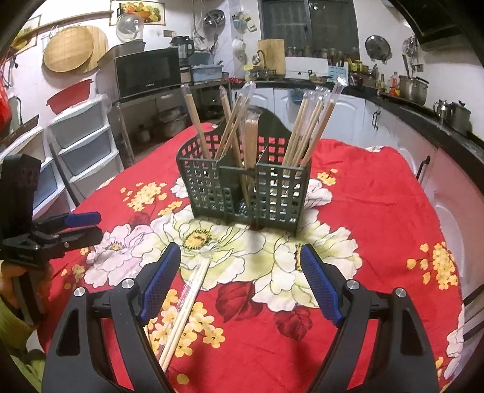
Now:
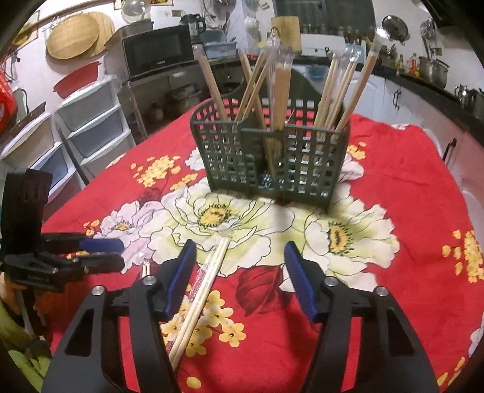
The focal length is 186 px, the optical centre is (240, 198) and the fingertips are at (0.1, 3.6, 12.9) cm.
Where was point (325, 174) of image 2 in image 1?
[292, 204]
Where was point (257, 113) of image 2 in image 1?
[234, 150]
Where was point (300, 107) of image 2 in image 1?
[272, 143]
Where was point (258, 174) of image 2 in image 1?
[235, 203]
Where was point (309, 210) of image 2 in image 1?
[279, 234]
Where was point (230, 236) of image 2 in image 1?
[210, 257]
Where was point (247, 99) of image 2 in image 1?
[227, 136]
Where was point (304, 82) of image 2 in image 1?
[276, 121]
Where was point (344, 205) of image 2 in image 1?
[311, 229]
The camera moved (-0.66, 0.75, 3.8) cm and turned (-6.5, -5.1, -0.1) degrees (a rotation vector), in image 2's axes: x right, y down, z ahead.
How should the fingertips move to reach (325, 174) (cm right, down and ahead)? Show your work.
Match in image 1: (292, 204)
Lens distortion: too large to triangulate
Estimated depth ~ 18.8 cm
Right of the camera ~ 9.3 cm
Down from the camera ~ -2.6 cm
From the fingertips = (right, down, depth) - fingertips = (9.3, -2.6, 18.8) - (0.1, 3.6, 12.9) = (9.2, -6.2, 5.9) cm
If I closed now, would that point be between the fingertips? no
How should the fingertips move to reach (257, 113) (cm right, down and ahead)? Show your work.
Match in image 1: (234, 150)
Lens distortion: too large to triangulate
Estimated depth ~ 21.5 cm
Right of the camera ~ 2.1 cm
Down from the camera ~ -10.6 cm
From the fingertips = (right, down, depth) - fingertips = (2.1, -10.6, 21.5) - (0.1, 3.6, 12.9) = (2.0, -14.2, 8.6) cm
If I closed now, would that point be between the fingertips? no
